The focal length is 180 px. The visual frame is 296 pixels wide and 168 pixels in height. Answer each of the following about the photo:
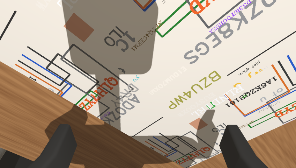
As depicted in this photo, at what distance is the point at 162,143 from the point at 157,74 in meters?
0.077

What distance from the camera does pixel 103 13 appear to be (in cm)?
9.7

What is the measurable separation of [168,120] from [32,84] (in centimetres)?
11.8

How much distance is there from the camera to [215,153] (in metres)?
0.182

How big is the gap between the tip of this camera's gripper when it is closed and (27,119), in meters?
0.134

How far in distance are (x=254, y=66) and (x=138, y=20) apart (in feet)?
0.267

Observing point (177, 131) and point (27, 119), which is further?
point (27, 119)

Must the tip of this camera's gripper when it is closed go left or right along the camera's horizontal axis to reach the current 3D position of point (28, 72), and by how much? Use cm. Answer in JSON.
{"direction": "left", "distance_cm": 7.8}

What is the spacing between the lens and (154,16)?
9.8 cm

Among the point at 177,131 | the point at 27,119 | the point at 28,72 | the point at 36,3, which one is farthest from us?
the point at 27,119

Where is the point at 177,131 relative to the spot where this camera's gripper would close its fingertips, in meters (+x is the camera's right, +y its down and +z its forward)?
(0.025, 0.007, 0.038)

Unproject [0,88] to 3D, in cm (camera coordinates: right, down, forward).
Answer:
(-12.7, 0.3, 15.6)

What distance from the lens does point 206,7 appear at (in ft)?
0.314

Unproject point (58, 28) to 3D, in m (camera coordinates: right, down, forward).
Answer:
(-0.050, -0.031, 0.101)

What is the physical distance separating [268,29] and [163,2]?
0.062m

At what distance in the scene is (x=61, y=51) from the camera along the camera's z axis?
0.110m

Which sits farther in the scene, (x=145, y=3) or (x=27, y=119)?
(x=27, y=119)

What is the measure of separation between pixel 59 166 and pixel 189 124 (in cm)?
10.0

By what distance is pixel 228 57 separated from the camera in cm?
11.4

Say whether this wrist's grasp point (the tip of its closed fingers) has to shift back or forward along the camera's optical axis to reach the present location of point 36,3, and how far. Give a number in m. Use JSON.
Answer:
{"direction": "back", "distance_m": 0.027}

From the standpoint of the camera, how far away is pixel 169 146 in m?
0.173

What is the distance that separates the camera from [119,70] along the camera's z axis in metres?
0.119

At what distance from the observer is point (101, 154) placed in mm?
221

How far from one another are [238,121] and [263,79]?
0.145ft

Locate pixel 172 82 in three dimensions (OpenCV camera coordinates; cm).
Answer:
(1.7, -0.1, 12.6)

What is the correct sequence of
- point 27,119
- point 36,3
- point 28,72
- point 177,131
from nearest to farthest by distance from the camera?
point 36,3, point 28,72, point 177,131, point 27,119
